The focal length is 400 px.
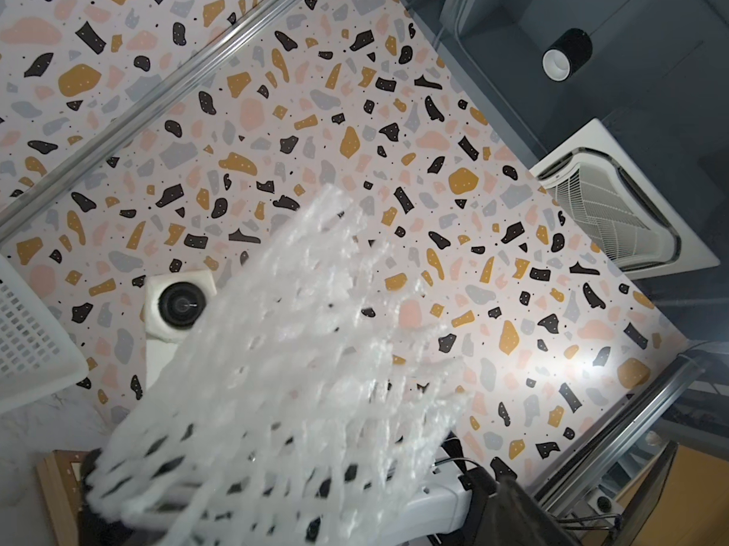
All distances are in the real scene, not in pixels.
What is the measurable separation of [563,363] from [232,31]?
895 mm

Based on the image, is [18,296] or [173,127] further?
[173,127]

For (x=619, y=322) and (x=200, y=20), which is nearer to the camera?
(x=200, y=20)

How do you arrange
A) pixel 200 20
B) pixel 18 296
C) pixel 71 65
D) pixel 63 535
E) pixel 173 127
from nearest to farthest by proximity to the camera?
pixel 63 535 → pixel 18 296 → pixel 71 65 → pixel 200 20 → pixel 173 127

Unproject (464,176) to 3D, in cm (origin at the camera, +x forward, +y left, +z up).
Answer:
(85.3, -20.9, 18.9)

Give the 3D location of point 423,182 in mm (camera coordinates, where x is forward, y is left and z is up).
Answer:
(841, -121, 177)

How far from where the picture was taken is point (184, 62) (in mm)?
754

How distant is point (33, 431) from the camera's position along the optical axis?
519 mm

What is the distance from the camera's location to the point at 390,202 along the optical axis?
2.714ft

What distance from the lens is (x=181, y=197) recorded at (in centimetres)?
76.9

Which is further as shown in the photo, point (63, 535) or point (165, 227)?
point (165, 227)

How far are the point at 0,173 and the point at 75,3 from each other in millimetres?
296

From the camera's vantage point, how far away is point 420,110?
0.85 metres

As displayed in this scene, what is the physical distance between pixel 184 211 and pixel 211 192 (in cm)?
6.2

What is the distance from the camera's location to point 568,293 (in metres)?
0.83

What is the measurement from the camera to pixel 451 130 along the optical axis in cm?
85.5

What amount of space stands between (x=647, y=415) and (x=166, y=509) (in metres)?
0.91

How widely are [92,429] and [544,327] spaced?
32.77 inches

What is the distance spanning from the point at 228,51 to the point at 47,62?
0.31m

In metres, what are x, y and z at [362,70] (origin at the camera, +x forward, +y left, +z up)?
(0.834, 0.007, 0.395)

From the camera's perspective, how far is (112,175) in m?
0.75

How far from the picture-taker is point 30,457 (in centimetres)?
48.9

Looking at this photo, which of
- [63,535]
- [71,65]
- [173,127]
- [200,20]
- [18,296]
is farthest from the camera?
[173,127]
